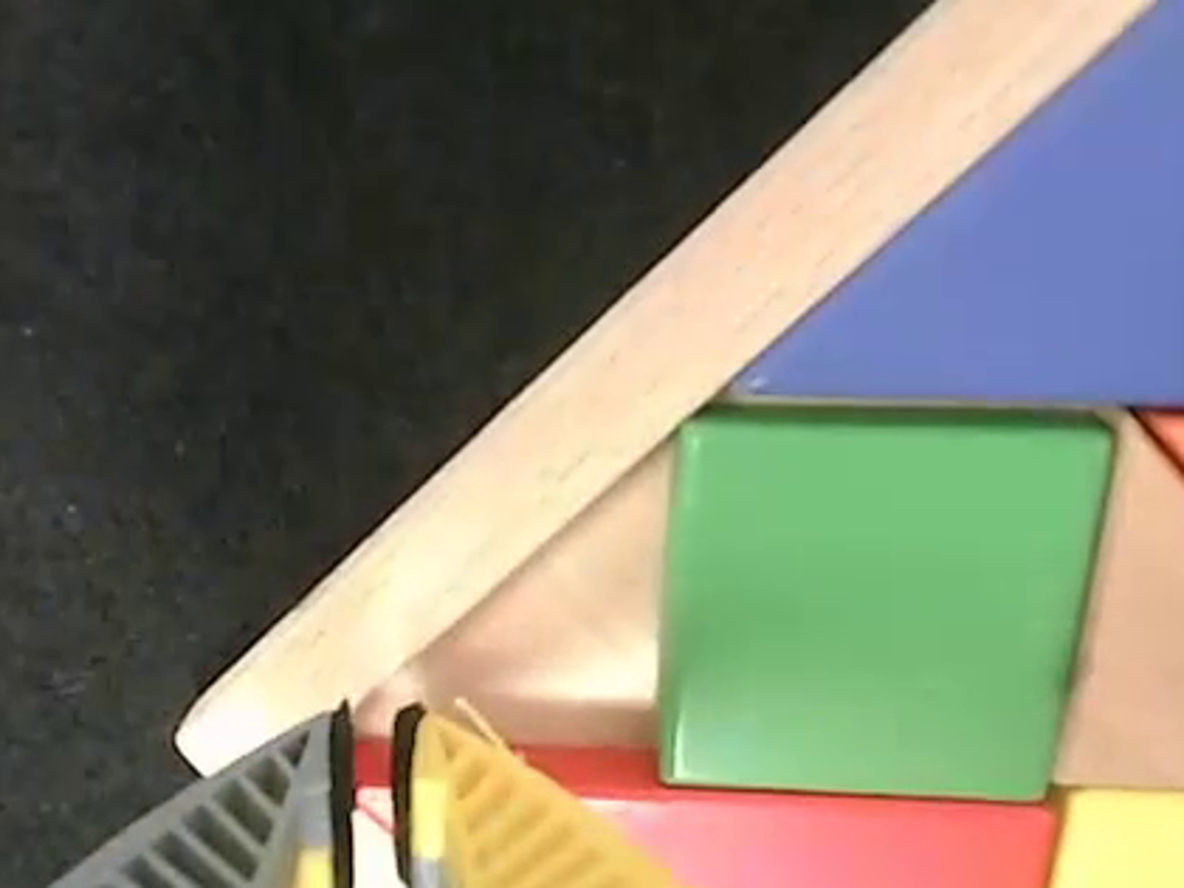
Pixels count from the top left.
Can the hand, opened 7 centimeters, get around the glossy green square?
yep
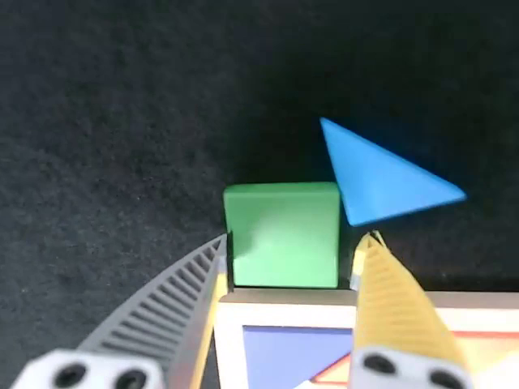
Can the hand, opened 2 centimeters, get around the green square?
nope
